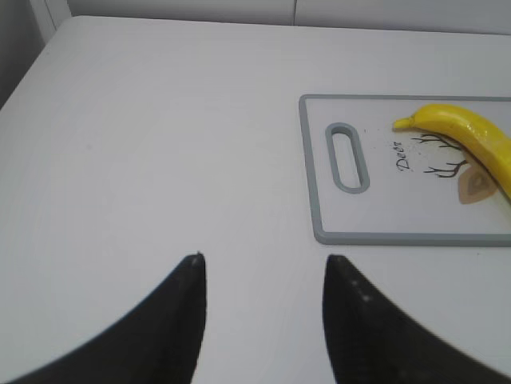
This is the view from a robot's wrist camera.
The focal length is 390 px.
- Suppose the picture were reflected as in a mirror. Where would the gripper sit relative to the handle, left or right? Return JSON.
- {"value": "right"}
- If a tool must reach the handle from the side facing the banana, is that left or right, from the camera's view? Return JSON.
- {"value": "right"}
- In photo terms, if a rope tied to the banana is pulled rightwards, does the banana move toward the centre or away from the centre? Return JSON.
- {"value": "away from the centre"}
